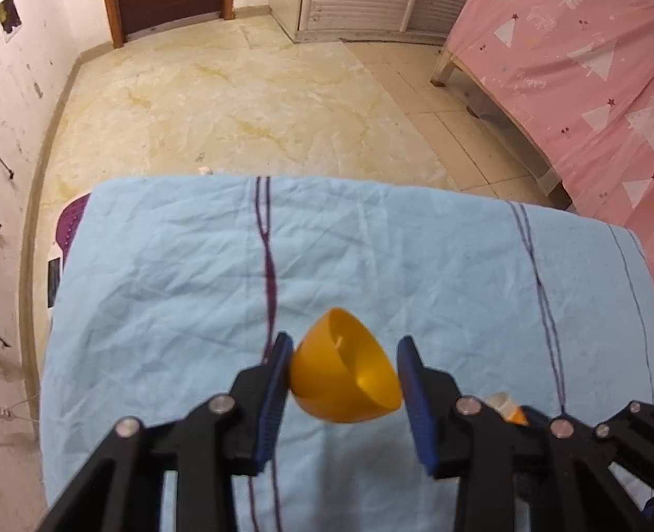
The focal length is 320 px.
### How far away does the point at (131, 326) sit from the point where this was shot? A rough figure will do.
6 inches.

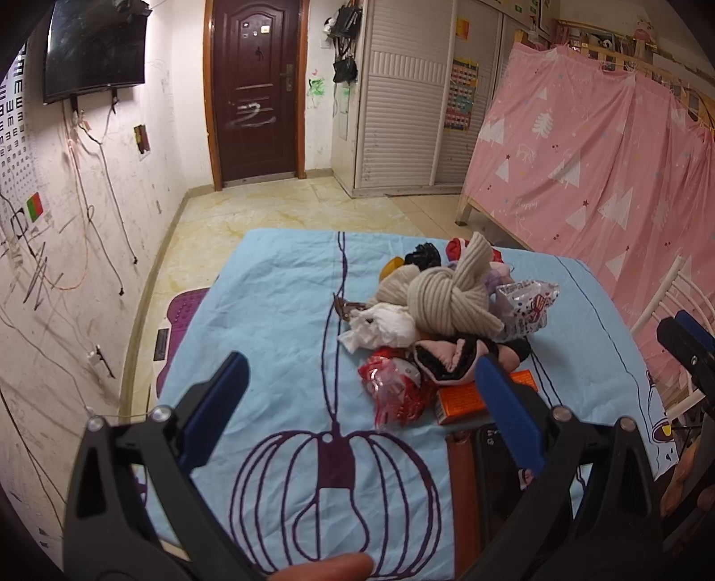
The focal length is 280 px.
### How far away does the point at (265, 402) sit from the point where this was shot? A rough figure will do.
7 inches.

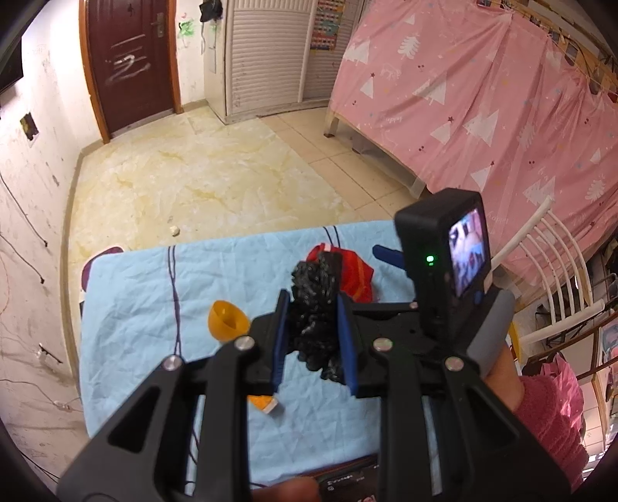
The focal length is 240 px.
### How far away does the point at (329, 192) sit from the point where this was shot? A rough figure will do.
58 inches.

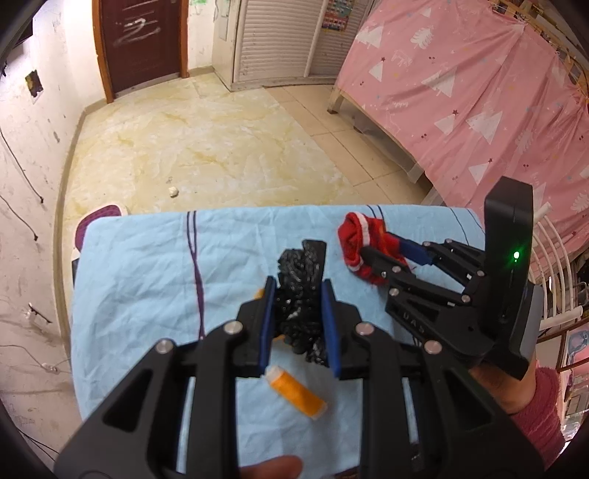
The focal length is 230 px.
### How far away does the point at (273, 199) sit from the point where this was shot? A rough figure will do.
46 inches.

